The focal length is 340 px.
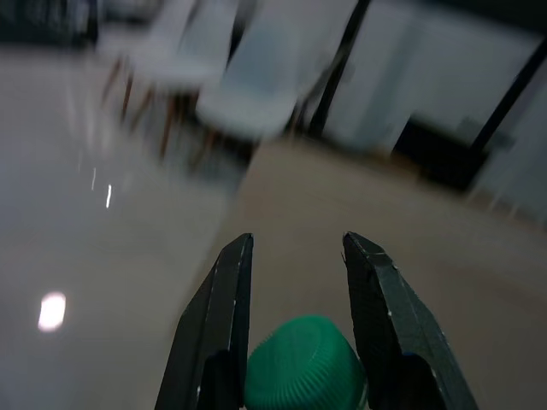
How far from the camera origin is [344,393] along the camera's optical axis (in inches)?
2.88

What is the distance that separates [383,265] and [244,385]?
0.043 metres

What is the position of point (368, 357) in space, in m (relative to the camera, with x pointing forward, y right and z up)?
(0.078, 0.022, -0.034)

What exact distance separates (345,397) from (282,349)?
0.70 inches

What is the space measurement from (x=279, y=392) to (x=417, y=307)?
3.5 centimetres

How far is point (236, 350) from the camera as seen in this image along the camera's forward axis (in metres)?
0.070

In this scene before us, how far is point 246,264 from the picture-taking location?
0.094 m

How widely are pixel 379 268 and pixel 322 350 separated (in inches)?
0.93

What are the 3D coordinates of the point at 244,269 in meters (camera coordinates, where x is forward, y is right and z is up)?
(0.091, -0.007, -0.017)

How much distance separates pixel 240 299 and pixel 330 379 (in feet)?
0.086

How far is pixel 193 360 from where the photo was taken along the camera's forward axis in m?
0.065

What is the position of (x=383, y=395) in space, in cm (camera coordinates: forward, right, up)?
(7.2, 2.3, -4.0)

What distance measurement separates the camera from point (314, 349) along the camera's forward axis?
0.079m

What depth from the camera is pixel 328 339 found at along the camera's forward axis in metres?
0.081

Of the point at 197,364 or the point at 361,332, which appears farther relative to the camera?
the point at 361,332

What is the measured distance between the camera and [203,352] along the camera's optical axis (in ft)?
0.215

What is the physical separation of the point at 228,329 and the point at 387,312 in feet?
0.109

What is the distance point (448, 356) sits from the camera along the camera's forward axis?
0.067m

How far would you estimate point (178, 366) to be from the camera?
66 millimetres
